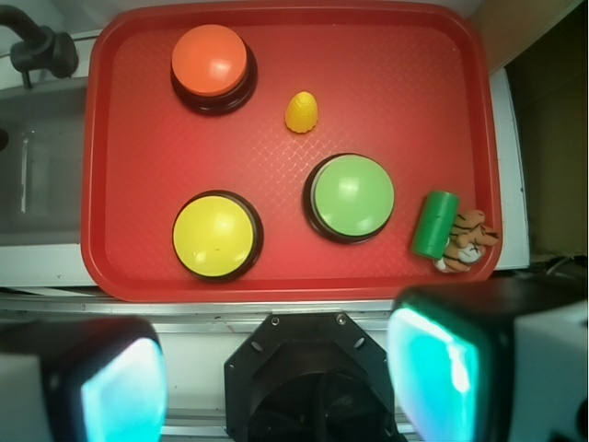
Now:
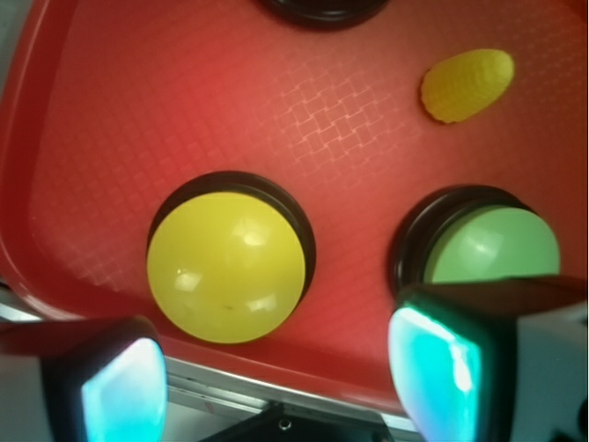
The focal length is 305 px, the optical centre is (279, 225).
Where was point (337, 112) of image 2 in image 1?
[248, 148]
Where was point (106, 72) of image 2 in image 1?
[130, 167]
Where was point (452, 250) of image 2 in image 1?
[319, 187]
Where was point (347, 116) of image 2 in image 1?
[254, 147]
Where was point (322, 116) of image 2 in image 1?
[241, 152]
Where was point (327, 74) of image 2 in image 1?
[236, 132]
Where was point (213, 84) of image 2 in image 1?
[184, 155]
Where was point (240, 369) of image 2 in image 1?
[241, 296]
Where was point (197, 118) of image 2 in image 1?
[181, 174]
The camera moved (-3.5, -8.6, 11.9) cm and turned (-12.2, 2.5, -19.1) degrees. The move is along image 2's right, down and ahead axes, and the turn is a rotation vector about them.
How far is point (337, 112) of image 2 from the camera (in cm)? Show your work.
Match in image 1: (248, 148)
Lens distortion: small
With the camera's turn undone = (248, 148) rotated by (12.2, -2.5, 19.1) degrees = (272, 66)
Parallax in x = 272 − 337 = -65 px
Pixels from centre = 272 − 279 = -7 px
Depth = (focal length × move right − pixels from centre × move ahead) / parallax = (305 × (-3.5) − (-7) × 11.9) / (-65) = (-1067.5 − (-83.3)) / (-65) = -984.2 / (-65) = 15.1 cm
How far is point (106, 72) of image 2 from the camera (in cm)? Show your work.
Match in image 1: (130, 167)
Lens distortion: too large to triangulate
Estimated depth ≈ 14.3 cm
